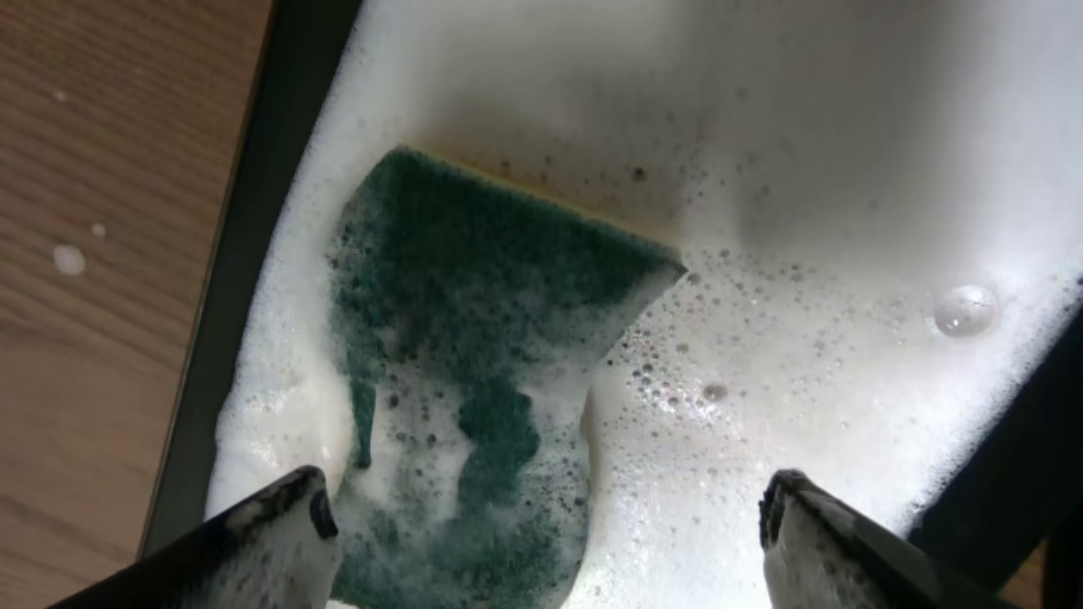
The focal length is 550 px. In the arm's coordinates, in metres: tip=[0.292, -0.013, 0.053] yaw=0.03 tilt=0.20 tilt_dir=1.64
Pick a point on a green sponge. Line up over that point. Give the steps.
Green sponge: pixel (474, 406)
Where the gripper would land: (542, 415)
Gap right in the image ≈ -0.015 m
Gap up in the image ≈ 0.002 m
Image right, in the arm's axes = (cos(yaw), sin(yaw)) = (cos(0.03), sin(0.03)) = (1.000, 0.030)
Image up, in the arm's axes = (-sin(yaw), cos(yaw)) = (-0.030, 1.000)
Move = gap right × image right + gap up × image up = -0.015 × (1.000, 0.030) + 0.002 × (-0.030, 1.000) = (-0.015, 0.002) m
New position = tip + move = (0.292, -0.013) + (-0.015, 0.002) = (0.277, -0.011) m
Distance to move = √((-0.015)² + 0.002²) = 0.015 m
Lined up already (within 0.02 m)? 0.015 < 0.02, so yes
